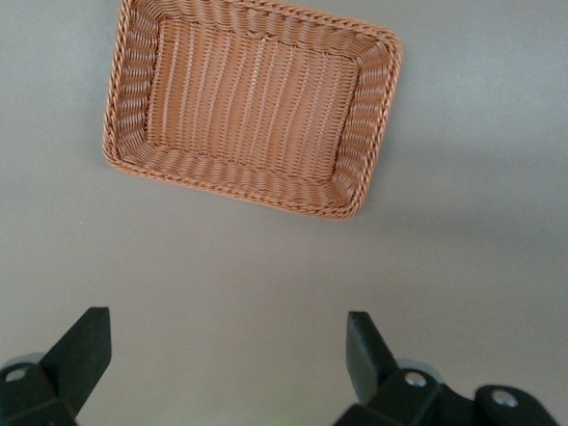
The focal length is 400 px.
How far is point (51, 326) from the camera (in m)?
0.633
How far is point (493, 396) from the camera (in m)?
0.097
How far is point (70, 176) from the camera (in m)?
0.585
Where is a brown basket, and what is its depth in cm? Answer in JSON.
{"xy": [249, 98], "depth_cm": 55.5}
